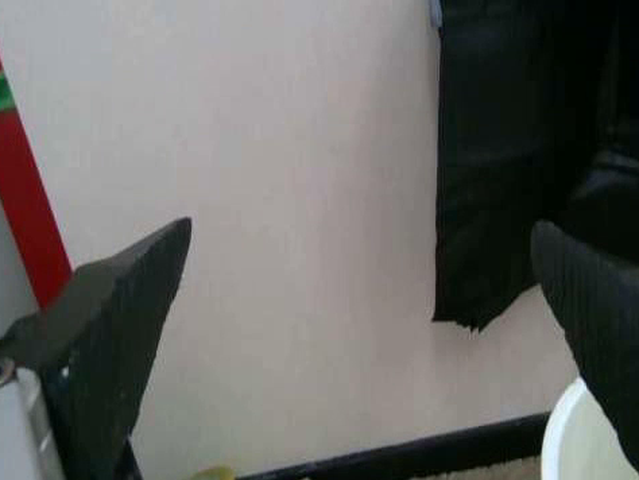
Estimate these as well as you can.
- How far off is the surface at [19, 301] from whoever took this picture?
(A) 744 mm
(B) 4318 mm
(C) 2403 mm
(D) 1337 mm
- (A)
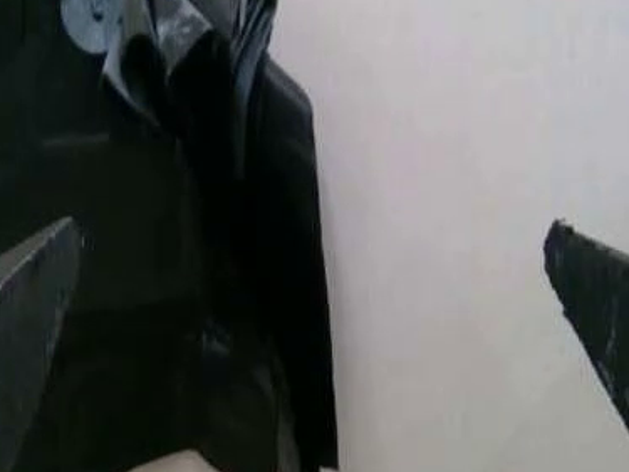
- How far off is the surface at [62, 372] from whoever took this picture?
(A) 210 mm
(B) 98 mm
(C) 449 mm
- (C)
